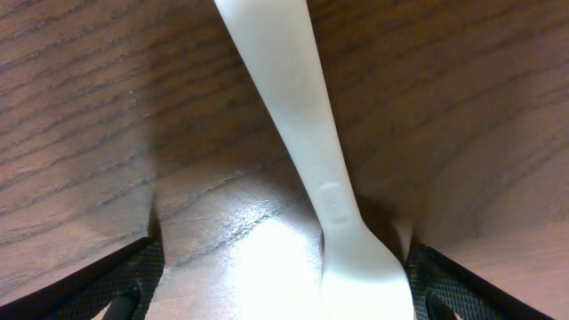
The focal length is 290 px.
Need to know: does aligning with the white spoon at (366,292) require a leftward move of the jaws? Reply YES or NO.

NO

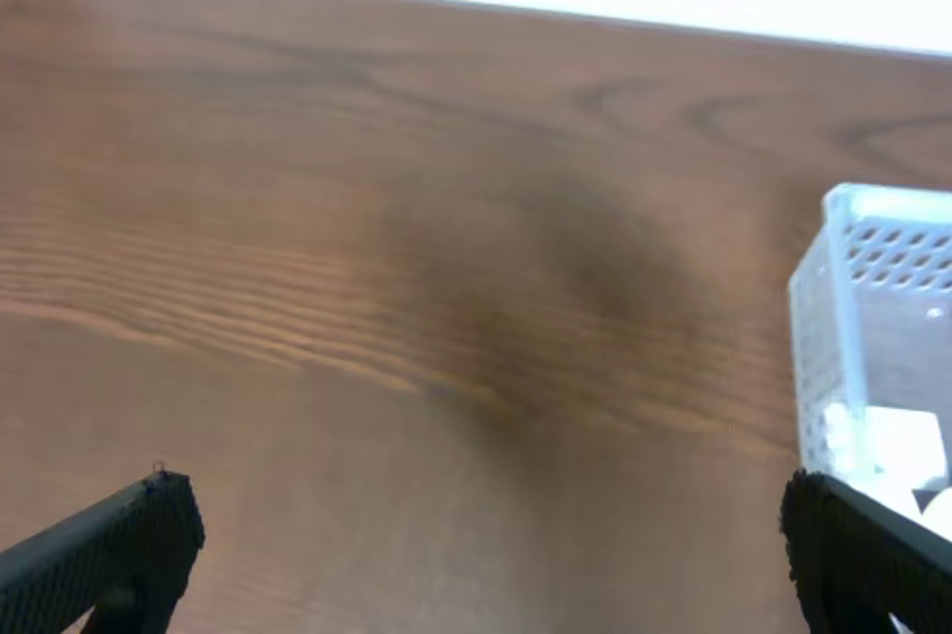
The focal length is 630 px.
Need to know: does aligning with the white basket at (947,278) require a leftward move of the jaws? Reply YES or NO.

NO

